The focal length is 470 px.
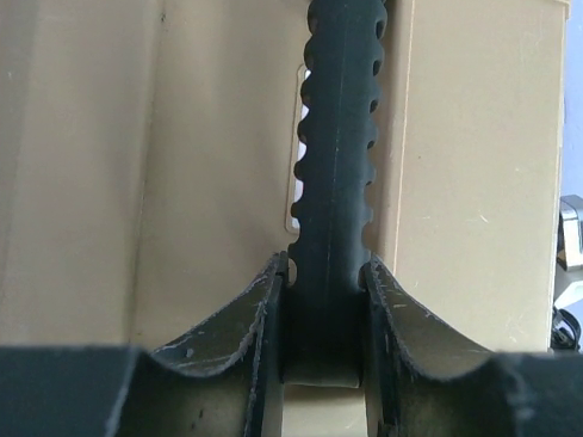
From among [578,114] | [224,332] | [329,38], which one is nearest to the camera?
[224,332]

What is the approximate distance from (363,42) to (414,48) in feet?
0.156

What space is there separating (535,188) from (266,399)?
0.133m

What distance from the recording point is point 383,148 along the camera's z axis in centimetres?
15.6

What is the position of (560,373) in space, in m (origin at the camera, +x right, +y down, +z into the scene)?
(0.019, 0.011, 0.032)

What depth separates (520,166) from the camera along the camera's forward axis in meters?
0.167

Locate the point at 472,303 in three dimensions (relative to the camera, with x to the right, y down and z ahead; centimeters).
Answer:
(6.3, 3.0, 15.9)

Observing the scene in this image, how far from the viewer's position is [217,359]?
0.071 meters

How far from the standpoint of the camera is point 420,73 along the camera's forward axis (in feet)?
0.525

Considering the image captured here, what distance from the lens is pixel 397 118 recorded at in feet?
0.516

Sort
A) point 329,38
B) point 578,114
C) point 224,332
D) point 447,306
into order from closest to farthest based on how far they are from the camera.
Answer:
point 224,332, point 329,38, point 447,306, point 578,114

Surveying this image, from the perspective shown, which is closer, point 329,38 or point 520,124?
point 329,38

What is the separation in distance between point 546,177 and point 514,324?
0.185 ft

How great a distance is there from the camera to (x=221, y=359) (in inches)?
2.82

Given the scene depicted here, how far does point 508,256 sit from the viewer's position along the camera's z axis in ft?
0.534

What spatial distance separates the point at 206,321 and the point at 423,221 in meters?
0.092

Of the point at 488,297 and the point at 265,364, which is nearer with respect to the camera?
the point at 265,364

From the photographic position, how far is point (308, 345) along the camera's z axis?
125 mm

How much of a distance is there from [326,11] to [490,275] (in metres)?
0.105

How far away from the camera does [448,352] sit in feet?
0.236

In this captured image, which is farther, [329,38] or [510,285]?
[510,285]

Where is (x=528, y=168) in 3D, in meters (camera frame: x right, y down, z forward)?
(0.089, -0.019, 0.167)

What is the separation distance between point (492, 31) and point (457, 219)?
0.240 ft
